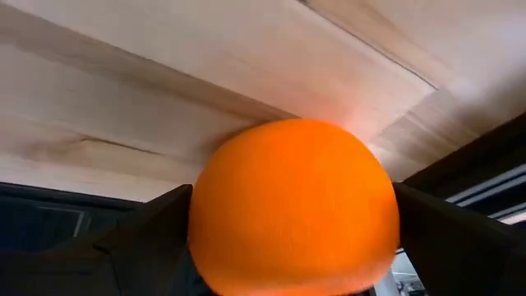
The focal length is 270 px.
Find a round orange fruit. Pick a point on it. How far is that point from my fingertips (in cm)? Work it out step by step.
Where the fingertips would meet: pixel (294, 193), depth: about 10.9 cm
Round orange fruit: pixel (293, 204), depth: about 8.0 cm
Forward = object depth - fingertip depth = 8.0 - 10.9 = -2.9 cm
Right of the fingertips: about -0.3 cm
Down from the fingertips: about -0.2 cm
Total distance = sqrt(forward^2 + right^2 + down^2) = sqrt((-2.9)^2 + (-0.3)^2 + (-0.2)^2) = 2.9 cm
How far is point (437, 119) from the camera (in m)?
0.112
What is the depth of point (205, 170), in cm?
9.5
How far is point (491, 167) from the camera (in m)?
0.126
